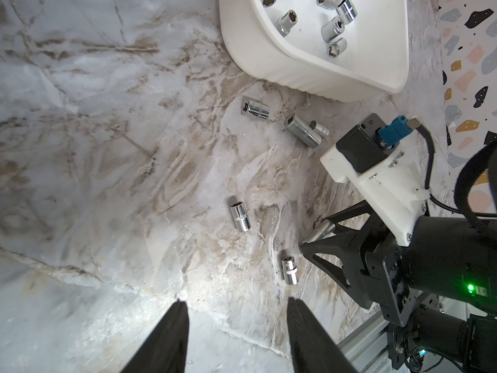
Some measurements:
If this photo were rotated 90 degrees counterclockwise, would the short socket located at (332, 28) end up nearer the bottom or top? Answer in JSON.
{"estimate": "top"}
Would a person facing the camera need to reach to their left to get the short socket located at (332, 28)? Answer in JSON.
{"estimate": "yes"}
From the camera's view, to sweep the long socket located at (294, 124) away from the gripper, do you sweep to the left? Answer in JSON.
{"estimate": "no"}
